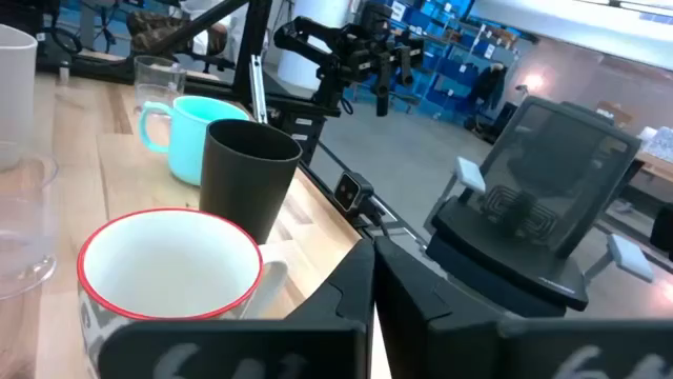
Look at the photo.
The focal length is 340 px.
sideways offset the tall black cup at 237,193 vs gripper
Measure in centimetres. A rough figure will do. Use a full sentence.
The side offset from the fingertips to the tall black cup at 237,193 works out to 9 cm to the left.
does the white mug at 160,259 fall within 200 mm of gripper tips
Yes
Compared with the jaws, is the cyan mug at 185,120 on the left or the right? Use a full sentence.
From the hand's current position, the cyan mug at 185,120 is to the left.
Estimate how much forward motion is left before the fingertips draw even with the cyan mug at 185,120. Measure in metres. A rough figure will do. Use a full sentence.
The fingertips would come level with the cyan mug at 185,120 after a forward move of 0.29 m.
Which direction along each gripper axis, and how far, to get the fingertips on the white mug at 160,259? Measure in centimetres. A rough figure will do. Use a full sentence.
The hand-frame displacement from the fingertips to the white mug at 160,259 is 11 cm to the left, 5 cm down and 7 cm forward.
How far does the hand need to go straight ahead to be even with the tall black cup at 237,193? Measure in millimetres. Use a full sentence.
The remaining forward travel before the fingers are even with the tall black cup at 237,193 is 150 mm.
